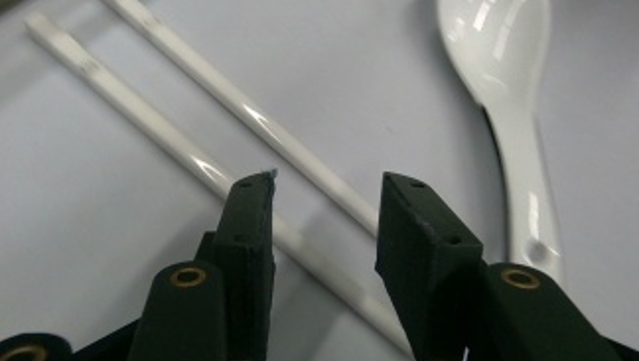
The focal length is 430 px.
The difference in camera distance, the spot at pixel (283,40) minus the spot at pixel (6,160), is 3.6 centimeters.
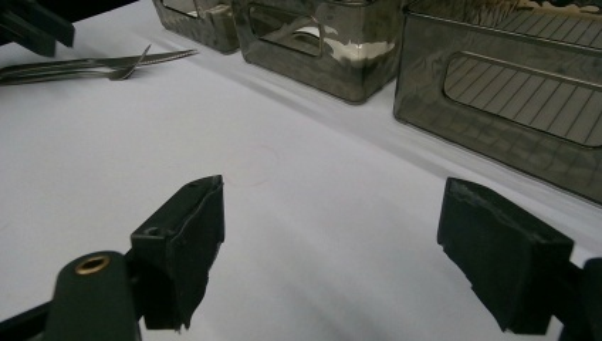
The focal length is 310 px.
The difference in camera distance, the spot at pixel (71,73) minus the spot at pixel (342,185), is 15.3 centimeters.
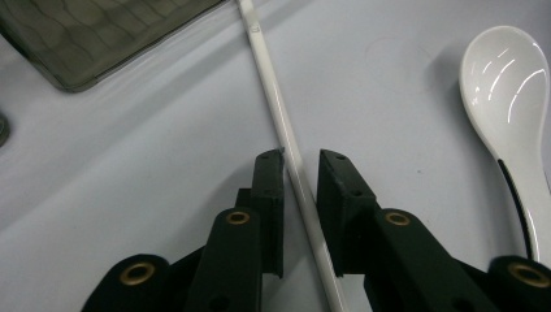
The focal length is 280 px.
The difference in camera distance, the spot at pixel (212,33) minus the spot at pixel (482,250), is 3.4 centimeters.
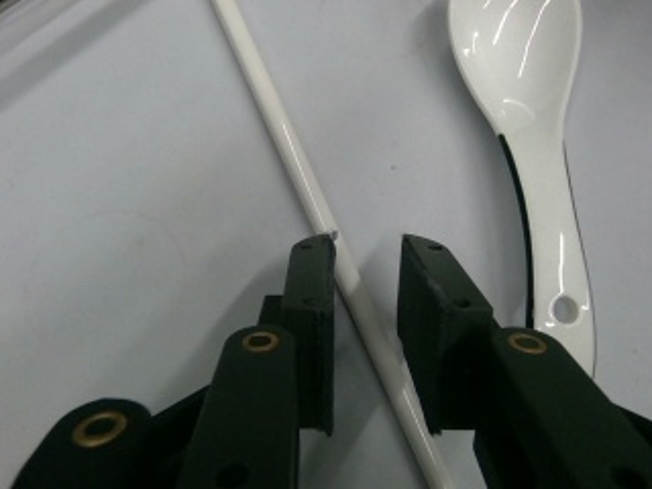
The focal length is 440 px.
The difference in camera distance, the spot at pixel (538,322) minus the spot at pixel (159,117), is -2.5 centimeters.
